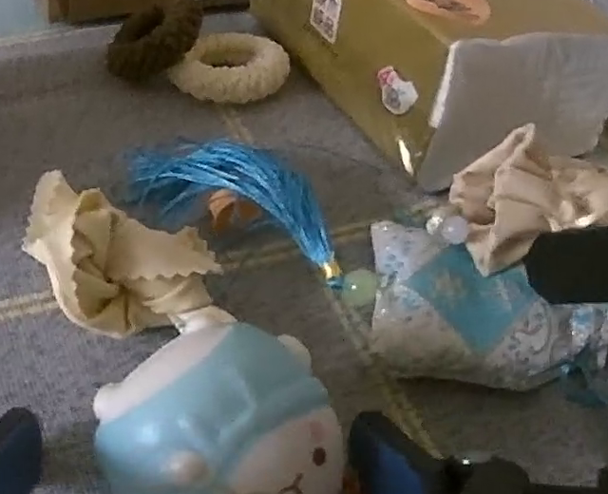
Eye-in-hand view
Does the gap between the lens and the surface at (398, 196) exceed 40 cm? No
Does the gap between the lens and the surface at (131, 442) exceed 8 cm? Yes
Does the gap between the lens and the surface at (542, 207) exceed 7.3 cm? Yes
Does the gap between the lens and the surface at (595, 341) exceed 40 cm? No
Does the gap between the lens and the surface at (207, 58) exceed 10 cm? Yes
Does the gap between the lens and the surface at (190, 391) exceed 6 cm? Yes
